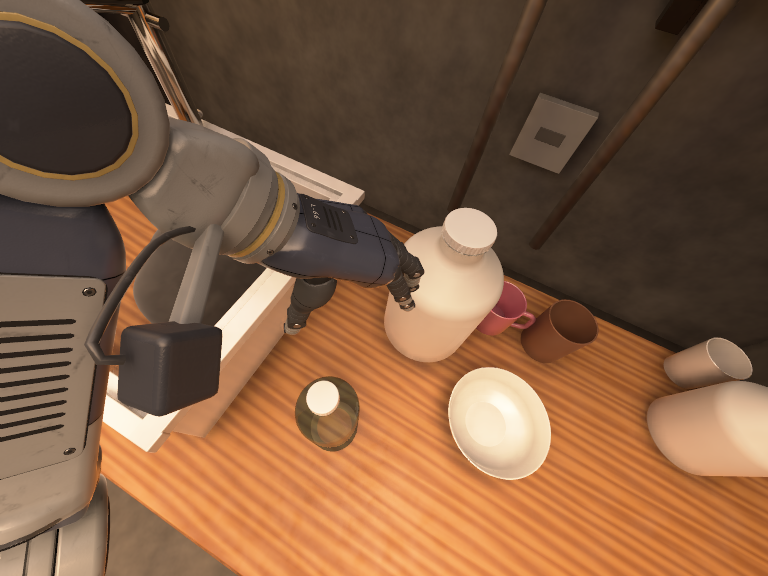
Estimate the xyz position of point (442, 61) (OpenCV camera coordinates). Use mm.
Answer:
(231, -893, 1207)

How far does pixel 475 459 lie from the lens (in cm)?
56.7

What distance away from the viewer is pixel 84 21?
91 millimetres

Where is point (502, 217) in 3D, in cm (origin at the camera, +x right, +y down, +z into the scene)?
(62.8, -37.3, 162.3)

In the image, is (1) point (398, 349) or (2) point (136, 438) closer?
(2) point (136, 438)

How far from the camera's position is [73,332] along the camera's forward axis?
0.128 metres

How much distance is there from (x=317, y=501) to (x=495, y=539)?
1.036 ft

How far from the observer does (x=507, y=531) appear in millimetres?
538

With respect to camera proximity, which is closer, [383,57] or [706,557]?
[706,557]

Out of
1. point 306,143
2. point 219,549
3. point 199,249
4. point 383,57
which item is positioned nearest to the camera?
point 199,249

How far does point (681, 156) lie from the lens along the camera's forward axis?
1.082m

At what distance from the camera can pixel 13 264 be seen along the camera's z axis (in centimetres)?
10.8

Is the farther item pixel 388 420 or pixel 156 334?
pixel 388 420

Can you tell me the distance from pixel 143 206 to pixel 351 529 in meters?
0.595

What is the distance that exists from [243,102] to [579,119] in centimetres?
181.9

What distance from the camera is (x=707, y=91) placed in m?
0.936

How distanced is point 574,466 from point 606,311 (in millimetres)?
1504

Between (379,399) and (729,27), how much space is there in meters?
1.342

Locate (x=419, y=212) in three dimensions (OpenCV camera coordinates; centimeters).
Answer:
(21.7, -46.2, 187.6)

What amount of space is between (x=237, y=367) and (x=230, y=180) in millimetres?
503

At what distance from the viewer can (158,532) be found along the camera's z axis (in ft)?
3.890

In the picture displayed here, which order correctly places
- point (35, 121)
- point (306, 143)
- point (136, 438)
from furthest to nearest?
1. point (306, 143)
2. point (136, 438)
3. point (35, 121)

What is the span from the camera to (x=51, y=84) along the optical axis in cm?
9.0
